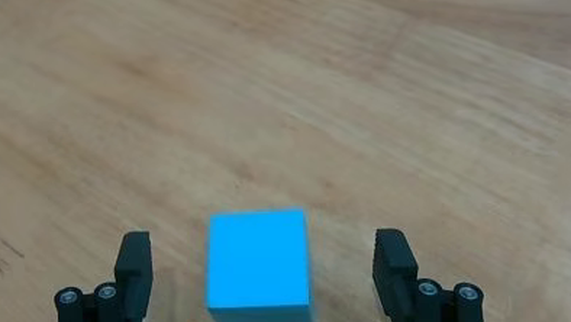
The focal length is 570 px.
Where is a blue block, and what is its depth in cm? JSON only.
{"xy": [257, 250], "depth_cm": 17.2}
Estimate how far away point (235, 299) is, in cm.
16.4
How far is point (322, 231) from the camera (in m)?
0.205
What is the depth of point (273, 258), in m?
0.170
